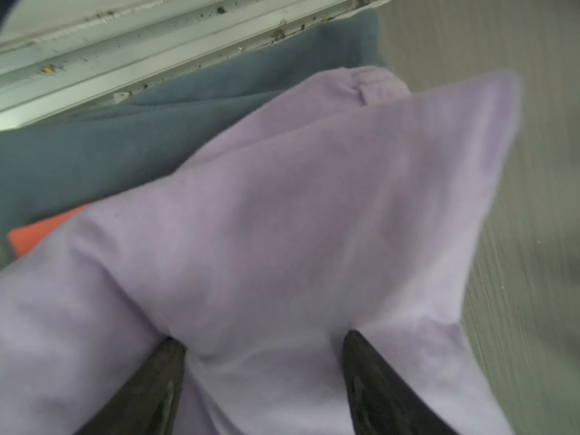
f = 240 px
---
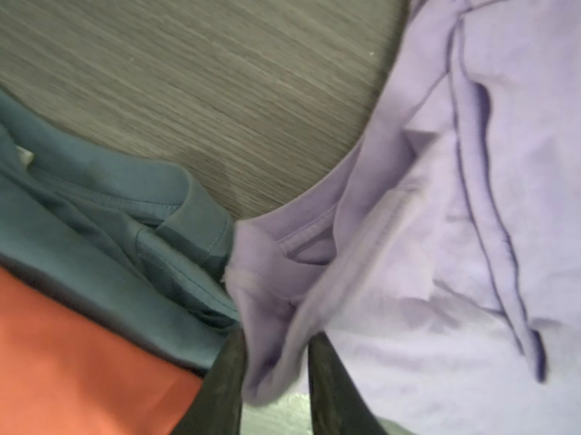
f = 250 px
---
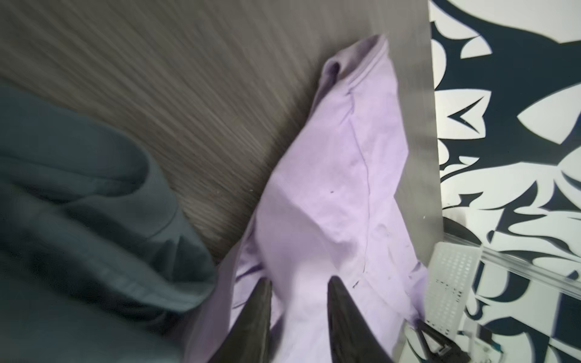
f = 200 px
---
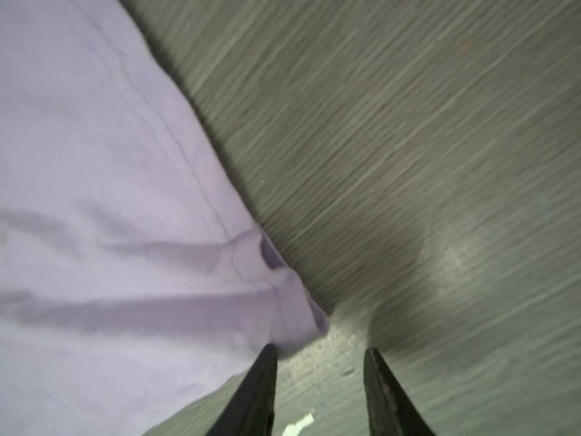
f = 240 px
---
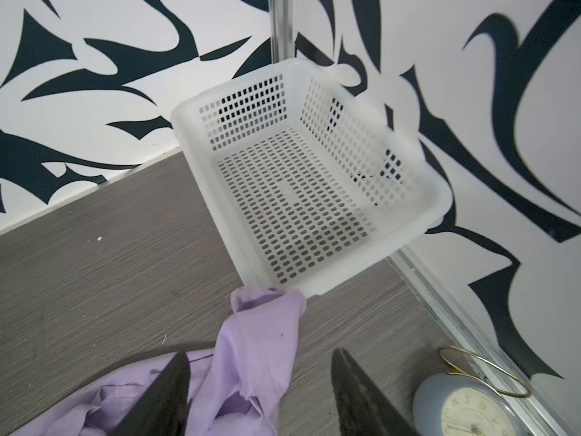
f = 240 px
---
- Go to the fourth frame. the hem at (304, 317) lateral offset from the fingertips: 6 millimetres left
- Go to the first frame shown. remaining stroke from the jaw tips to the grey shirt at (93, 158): 40 millimetres
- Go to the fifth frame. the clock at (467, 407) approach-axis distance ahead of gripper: 67 millimetres
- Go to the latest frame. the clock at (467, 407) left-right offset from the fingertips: 196 millimetres right
